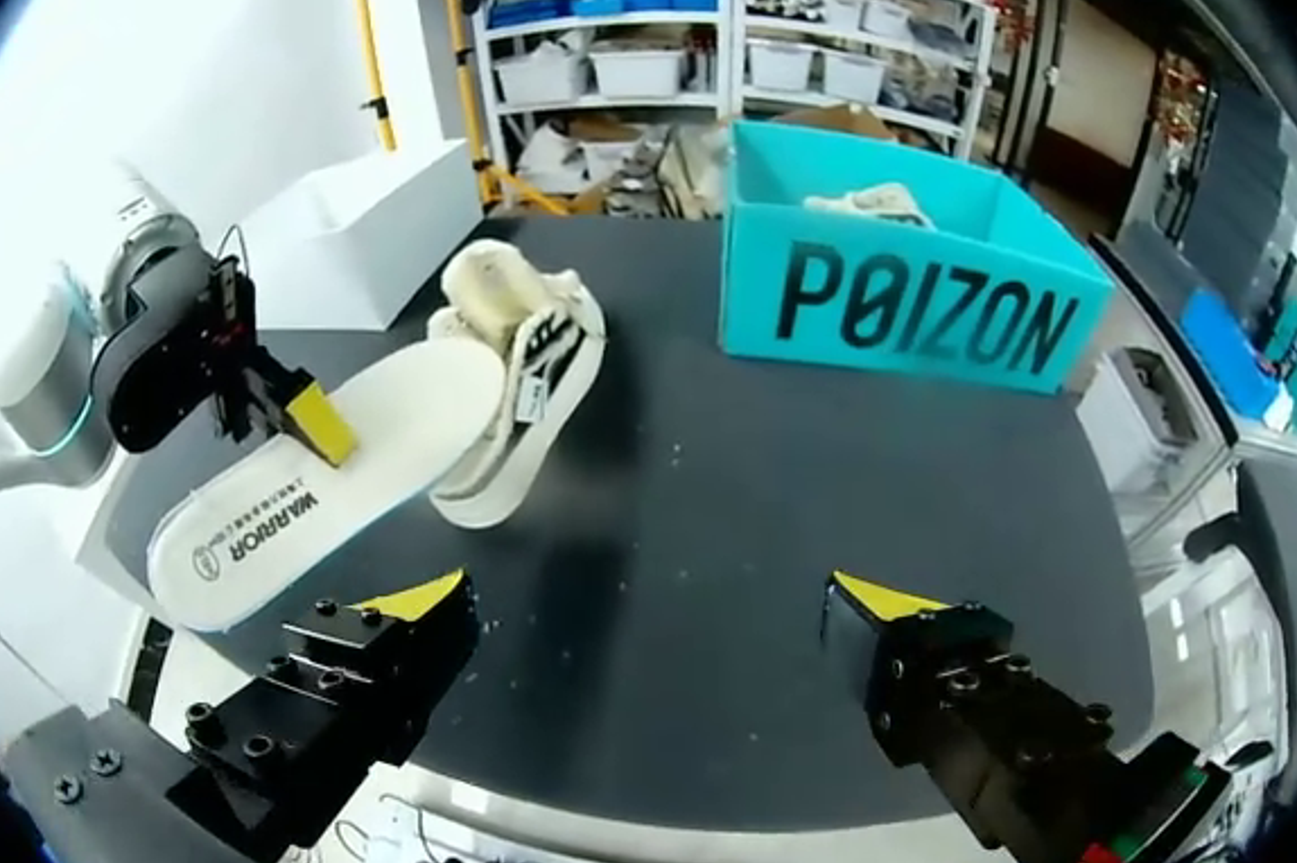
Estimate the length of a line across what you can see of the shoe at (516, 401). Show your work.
Real size ~ 19.0 cm
Opposite edges: (516, 249), (516, 507)
Size in the image = 507 - 249 = 258 px
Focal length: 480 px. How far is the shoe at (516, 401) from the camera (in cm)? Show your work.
Depth = focal length * real size / size in the image = 480 * 19.0 / 258 = 35.3 cm
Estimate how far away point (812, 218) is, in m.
0.33
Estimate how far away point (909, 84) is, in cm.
158.7
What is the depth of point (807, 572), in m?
0.30
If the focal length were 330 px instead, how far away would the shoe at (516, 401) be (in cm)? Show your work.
Depth = focal length * real size / size in the image = 330 * 19.0 / 258 = 24.3 cm
